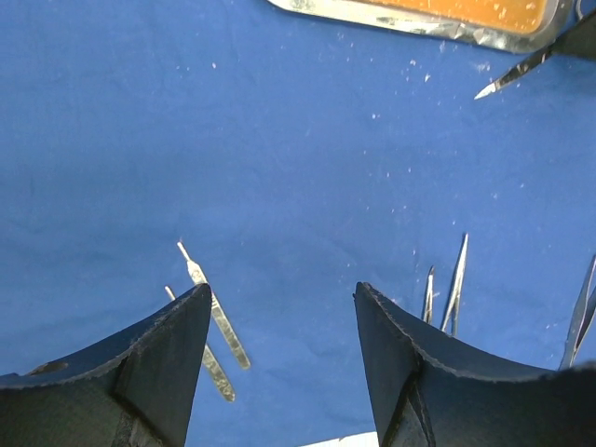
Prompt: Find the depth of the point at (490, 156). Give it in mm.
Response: 311

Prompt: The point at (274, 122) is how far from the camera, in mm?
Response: 269

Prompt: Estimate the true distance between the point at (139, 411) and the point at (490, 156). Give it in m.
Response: 0.320

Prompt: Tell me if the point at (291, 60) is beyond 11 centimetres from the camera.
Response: Yes

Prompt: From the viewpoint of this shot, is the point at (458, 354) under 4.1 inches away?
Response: Yes

